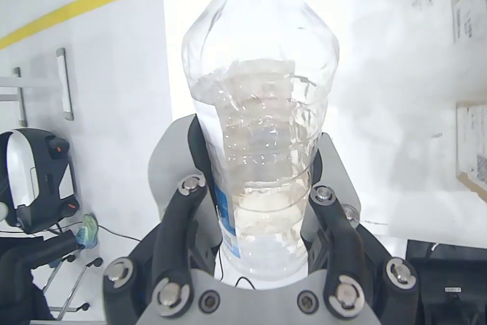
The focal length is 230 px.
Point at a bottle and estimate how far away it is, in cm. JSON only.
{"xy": [259, 56], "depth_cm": 7.9}
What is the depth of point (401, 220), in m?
0.318
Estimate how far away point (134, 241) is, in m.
1.449
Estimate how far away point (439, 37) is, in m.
0.272
